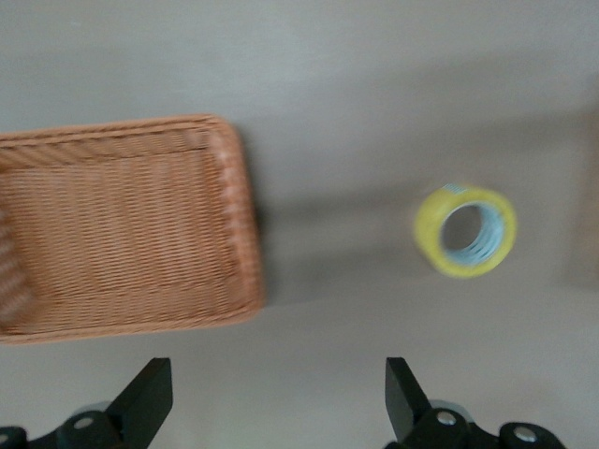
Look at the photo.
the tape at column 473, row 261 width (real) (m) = 0.119
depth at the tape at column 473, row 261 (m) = 0.449
